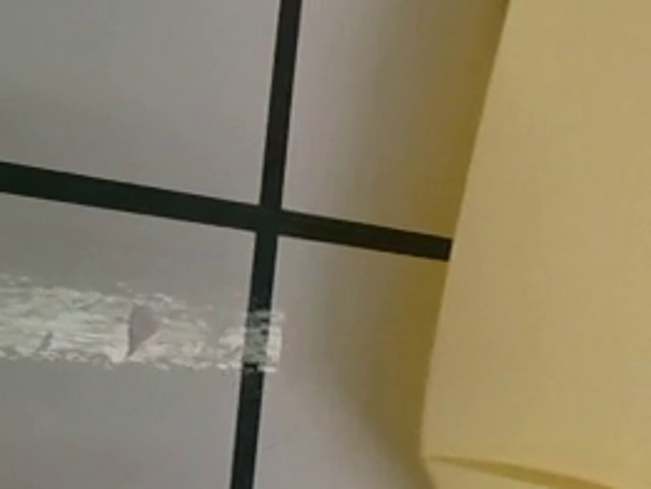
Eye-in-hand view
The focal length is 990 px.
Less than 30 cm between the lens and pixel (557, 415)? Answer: Yes.
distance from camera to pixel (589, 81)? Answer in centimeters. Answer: 16.0 cm.
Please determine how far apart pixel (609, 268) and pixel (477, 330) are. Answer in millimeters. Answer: 28 mm.
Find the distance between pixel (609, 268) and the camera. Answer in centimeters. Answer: 16.3 cm.
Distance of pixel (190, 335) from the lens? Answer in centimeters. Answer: 13.9 cm.
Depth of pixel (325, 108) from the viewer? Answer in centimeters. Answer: 15.2 cm.
